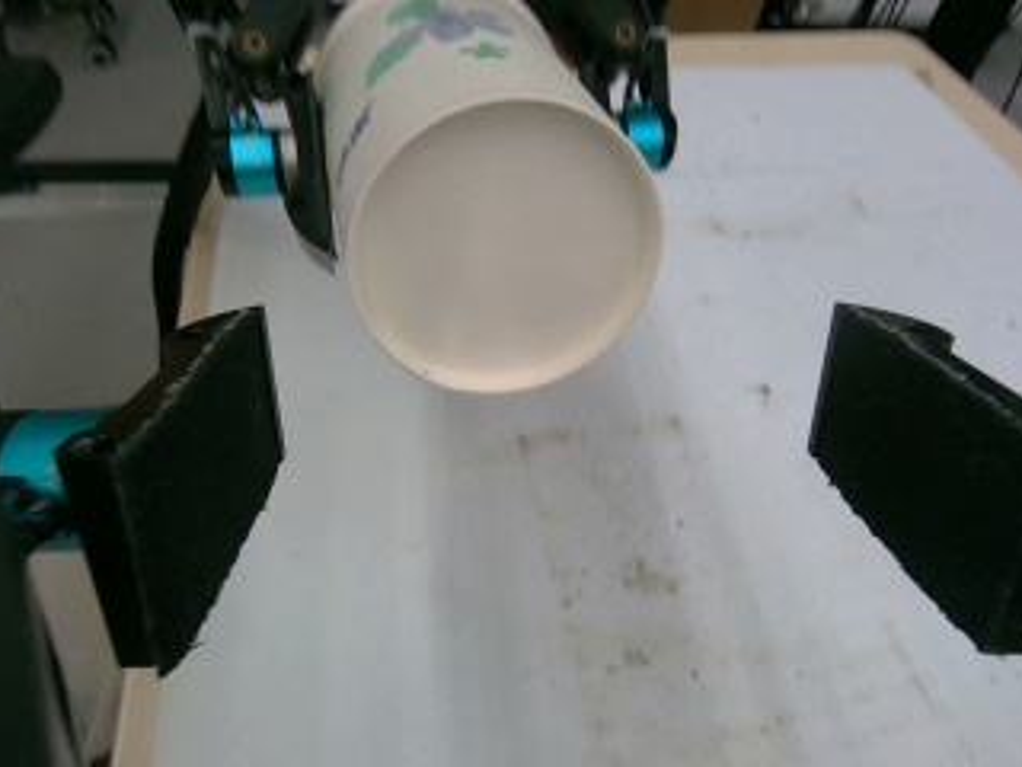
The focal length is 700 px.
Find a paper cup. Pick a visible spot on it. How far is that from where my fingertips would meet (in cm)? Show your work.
Where the fingertips would meet: pixel (546, 423), depth ≈ 11.2 cm
Paper cup: pixel (560, 250), depth ≈ 11.9 cm
Forward = object depth - fingertip depth = 11.9 - 11.2 = 0.7 cm
Right of the fingertips ≈ 0.3 cm
Down from the fingertips ≈ -2.9 cm
Straight-line distance = sqrt(forward^2 + right^2 + down^2) = sqrt(0.7^2 + 0.3^2 + (-2.9)^2) = 3.0 cm
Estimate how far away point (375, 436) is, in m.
0.30
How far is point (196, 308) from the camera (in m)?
0.34
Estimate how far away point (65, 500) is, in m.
0.07
